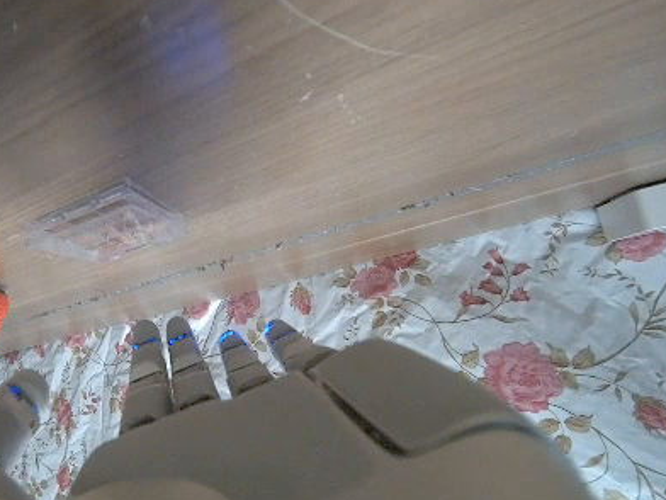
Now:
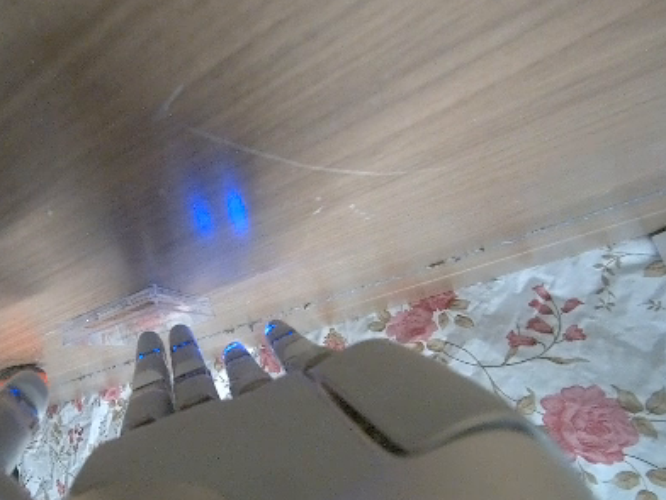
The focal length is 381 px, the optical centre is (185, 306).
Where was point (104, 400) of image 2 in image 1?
[68, 347]
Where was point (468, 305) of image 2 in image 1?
[428, 265]
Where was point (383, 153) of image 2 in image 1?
[382, 16]
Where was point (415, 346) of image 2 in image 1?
[375, 301]
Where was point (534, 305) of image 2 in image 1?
[487, 267]
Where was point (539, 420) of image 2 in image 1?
[480, 373]
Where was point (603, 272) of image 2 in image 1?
[551, 240]
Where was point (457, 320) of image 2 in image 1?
[417, 279]
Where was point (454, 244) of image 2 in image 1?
[427, 181]
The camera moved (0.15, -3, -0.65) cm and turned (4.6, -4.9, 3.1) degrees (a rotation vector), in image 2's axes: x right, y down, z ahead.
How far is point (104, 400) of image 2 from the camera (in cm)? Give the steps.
In image 1: (68, 347)
Lens distortion: small, but non-square pixels can throw off triangulation
Depth ≈ 84.0 cm
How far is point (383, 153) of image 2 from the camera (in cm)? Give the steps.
In image 1: (382, 16)
Lens distortion: small, but non-square pixels can throw off triangulation
Depth ≈ 12.5 cm
